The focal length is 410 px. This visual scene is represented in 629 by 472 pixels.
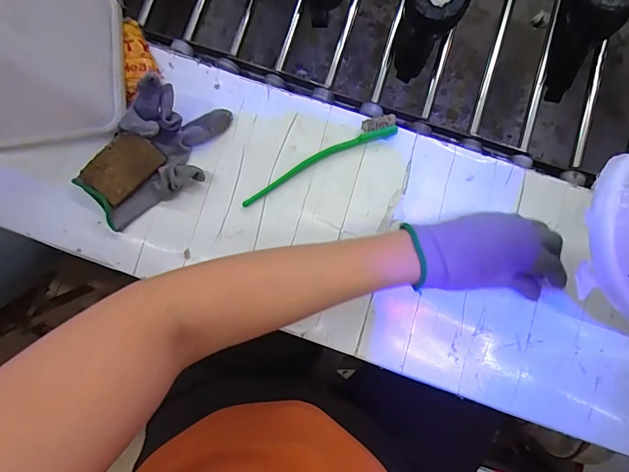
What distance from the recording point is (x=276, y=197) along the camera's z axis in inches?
16.43

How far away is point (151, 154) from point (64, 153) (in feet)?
0.294

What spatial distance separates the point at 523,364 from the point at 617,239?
18.5 centimetres

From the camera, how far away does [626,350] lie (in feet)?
1.208

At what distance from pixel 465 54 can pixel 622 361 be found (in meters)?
0.467

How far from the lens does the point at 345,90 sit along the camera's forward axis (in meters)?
0.613

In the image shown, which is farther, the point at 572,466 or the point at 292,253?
the point at 572,466

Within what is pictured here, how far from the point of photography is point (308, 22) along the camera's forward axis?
0.627 m

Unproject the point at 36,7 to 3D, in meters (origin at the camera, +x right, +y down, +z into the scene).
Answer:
(-0.210, -0.173, 0.323)

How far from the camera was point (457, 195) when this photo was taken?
402 mm

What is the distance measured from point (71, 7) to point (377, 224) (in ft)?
1.073

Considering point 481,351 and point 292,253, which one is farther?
point 481,351

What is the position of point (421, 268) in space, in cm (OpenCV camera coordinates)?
(8.7, 2.6, 32.6)

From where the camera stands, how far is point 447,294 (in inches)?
15.27

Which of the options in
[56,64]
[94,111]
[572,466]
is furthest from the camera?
[572,466]

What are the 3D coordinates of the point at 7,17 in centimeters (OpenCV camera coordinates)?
(-21.4, -15.3, 30.0)

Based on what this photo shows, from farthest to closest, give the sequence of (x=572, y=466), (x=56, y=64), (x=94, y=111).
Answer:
(x=572, y=466), (x=94, y=111), (x=56, y=64)

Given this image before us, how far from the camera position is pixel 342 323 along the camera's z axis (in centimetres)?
39.7

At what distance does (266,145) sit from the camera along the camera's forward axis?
16.73 inches

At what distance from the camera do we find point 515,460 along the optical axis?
922 millimetres

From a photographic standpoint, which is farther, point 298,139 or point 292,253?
point 298,139

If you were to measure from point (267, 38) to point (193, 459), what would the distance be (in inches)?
23.68

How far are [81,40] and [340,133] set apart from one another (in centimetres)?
24.3
